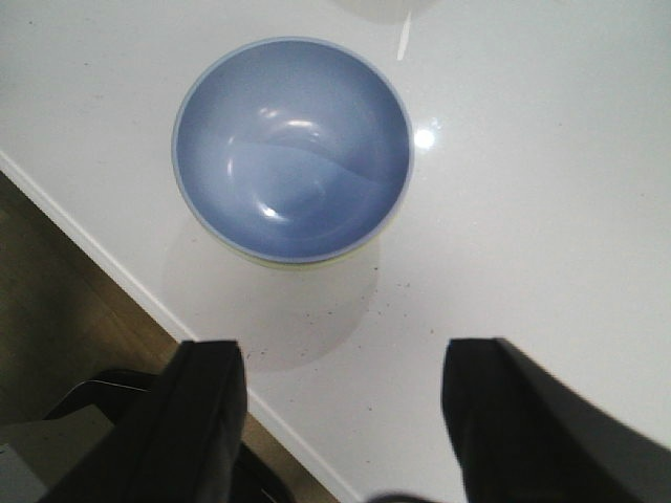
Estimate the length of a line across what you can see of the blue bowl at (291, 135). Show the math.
Physical size ~ 13.3 cm
Opposite edges: (173, 150), (410, 150)
Apparent size = 410 - 173 = 237 px
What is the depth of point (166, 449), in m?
0.08
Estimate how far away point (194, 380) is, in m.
0.10
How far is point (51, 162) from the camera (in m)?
0.36
